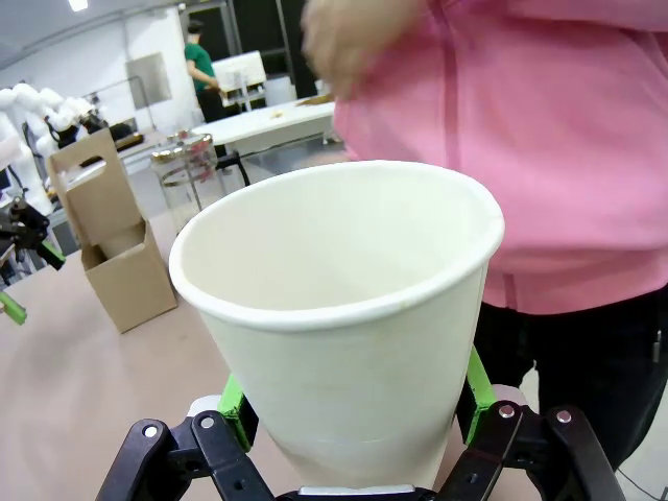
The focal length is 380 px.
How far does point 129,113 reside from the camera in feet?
16.60

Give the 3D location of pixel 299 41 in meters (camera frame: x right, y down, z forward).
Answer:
(-0.620, -3.831, 5.944)

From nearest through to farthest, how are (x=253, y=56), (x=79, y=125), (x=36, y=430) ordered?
(x=36, y=430) → (x=79, y=125) → (x=253, y=56)

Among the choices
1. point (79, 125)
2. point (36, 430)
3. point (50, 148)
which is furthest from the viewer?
point (50, 148)

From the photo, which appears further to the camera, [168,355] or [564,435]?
[168,355]

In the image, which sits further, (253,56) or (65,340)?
(253,56)

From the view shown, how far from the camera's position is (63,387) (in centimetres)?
33.4

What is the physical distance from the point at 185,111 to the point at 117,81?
4.135ft

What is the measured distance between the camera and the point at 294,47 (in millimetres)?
5941

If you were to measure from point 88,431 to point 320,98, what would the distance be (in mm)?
1828

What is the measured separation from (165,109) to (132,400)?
618.5cm

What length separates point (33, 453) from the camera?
253 millimetres

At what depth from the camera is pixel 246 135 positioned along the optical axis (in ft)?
4.59

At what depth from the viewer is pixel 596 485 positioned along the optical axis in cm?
6.2

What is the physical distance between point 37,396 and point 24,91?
2.12 metres

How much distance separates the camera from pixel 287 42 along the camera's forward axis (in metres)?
5.84

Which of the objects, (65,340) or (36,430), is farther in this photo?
(65,340)

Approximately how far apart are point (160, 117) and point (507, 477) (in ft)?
20.98

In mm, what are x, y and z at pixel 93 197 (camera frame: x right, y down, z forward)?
(-304, -77, 409)

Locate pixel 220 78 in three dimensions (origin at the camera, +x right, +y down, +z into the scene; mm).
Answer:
(-1434, -2270, 4299)

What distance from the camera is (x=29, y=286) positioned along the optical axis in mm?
572

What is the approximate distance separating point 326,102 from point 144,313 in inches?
59.74

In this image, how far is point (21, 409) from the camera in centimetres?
30.4
